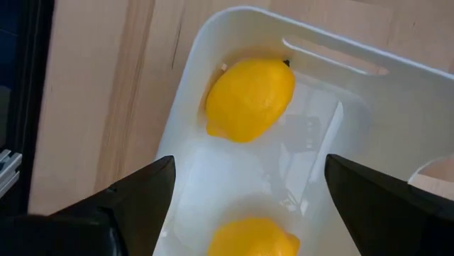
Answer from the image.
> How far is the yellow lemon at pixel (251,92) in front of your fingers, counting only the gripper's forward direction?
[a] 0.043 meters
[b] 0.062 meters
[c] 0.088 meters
[a] 0.043 meters
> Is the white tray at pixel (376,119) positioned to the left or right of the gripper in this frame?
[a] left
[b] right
[b] right
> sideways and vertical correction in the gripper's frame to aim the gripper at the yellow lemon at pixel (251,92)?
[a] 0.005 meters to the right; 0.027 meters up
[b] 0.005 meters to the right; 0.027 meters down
[a] 0.005 meters to the right; 0.027 meters up
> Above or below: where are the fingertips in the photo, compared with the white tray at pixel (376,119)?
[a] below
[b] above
[a] below
